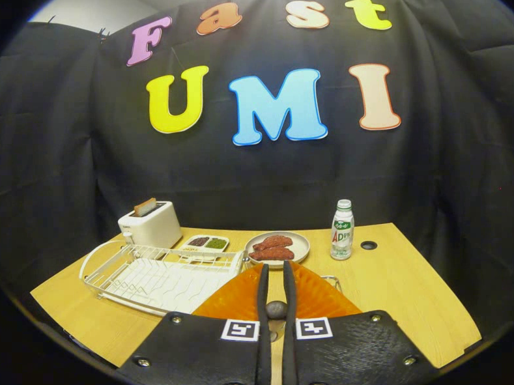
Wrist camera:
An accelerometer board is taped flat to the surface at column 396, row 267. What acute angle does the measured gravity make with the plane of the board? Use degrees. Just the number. 90
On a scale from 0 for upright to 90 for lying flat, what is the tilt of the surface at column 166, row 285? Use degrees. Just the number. 89
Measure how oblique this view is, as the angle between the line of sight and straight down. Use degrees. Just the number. 76
